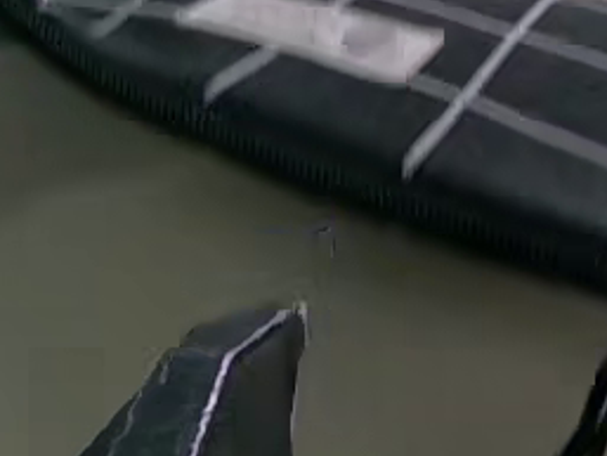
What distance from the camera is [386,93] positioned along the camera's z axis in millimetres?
186

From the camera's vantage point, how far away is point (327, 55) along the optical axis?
0.198 meters

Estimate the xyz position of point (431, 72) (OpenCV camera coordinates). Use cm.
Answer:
(2.7, -3.3, 19.4)

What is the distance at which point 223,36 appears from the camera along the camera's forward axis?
0.667 ft

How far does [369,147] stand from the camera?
0.563 feet

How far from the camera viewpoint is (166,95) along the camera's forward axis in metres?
0.188

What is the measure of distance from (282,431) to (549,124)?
0.111 m

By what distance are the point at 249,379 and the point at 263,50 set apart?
0.127 metres

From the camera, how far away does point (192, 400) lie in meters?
0.075

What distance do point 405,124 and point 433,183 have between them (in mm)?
18

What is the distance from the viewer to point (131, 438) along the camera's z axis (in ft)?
0.235

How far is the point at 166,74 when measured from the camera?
7.48 inches

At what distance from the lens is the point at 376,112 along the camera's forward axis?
18.0 cm

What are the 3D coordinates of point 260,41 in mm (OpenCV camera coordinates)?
(-8, -39, 202)

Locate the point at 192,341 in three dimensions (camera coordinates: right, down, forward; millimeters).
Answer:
(-10, 10, 86)
